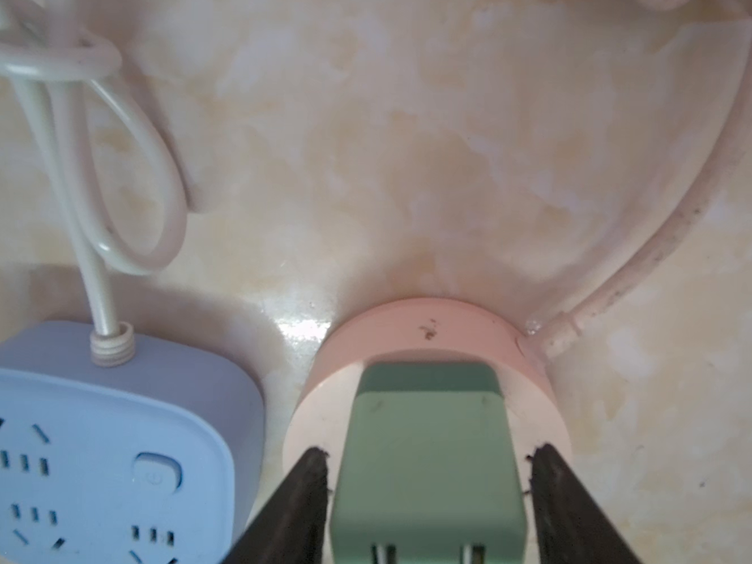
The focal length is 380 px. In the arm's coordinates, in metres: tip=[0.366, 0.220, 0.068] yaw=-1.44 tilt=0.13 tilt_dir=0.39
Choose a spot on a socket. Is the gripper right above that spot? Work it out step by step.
Socket: pixel (417, 333)
Going straight down, the gripper lands at: (422, 470)
Gap right in the image: about -0.003 m
Gap up in the image: about 0.017 m
Image right, in the arm's axes = (cos(yaw), sin(yaw)) = (cos(-1.44), sin(-1.44)) = (0.130, -0.991)
Image up, in the arm's axes = (-sin(yaw), cos(yaw)) = (0.991, 0.130)
Move = gap right * image right + gap up * image up = -0.003 * (0.130, -0.991) + 0.017 * (0.991, 0.130) = (0.016, 0.005) m
New position = tip + move = (0.366, 0.220) + (0.016, 0.005) = (0.382, 0.225) m
Distance to move = sqrt(0.016^2 + 0.005^2) = 0.017 m
Lined up (within 0.02 m)? 0.017 < 0.02, so yes
